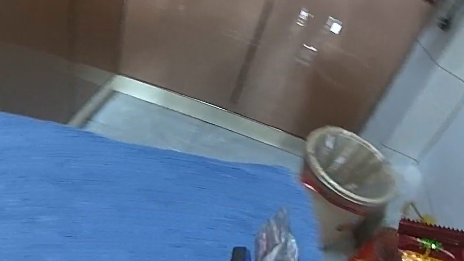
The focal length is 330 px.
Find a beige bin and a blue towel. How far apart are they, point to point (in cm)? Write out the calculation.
Beige bin: pixel (345, 202), depth: about 79.1 cm
Blue towel: pixel (62, 233), depth: about 28.0 cm
Offset across the image: about 40.1 cm
Depth offset = 79.1 - 28.0 = 51.1 cm
Straight-line distance = sqrt(offset across the image^2 + depth offset^2) = sqrt(40.1^2 + 51.1^2) = 65.0 cm
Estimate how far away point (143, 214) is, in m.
0.333
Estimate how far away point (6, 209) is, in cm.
26.7
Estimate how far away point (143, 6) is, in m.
0.915
